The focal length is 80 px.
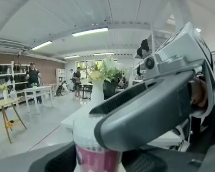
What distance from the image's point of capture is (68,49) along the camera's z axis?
4455 mm

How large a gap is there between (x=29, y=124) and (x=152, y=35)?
3.07 metres

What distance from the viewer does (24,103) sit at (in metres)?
2.66

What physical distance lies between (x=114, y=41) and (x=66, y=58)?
3.13 metres

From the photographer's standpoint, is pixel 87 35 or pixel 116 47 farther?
pixel 116 47

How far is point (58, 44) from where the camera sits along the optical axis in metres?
3.62

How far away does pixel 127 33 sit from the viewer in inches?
122.54

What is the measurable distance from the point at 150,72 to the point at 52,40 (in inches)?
157.60

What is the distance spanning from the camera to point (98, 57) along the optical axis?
4.81 metres

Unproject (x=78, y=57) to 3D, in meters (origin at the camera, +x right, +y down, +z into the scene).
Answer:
(-1.708, -1.753, 4.747)

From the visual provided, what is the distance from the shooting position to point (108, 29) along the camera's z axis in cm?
252.7

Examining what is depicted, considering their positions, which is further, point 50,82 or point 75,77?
point 50,82

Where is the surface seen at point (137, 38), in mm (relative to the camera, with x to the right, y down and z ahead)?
(1327, -2108, 3396)

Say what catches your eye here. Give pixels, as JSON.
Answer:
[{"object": "cotton swab container", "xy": [97, 164]}]

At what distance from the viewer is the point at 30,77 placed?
232.1 cm

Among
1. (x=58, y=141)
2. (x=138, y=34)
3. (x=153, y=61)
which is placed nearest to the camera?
(x=153, y=61)

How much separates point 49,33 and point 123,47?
348.6 cm

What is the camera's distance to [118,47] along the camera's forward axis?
169.07 inches
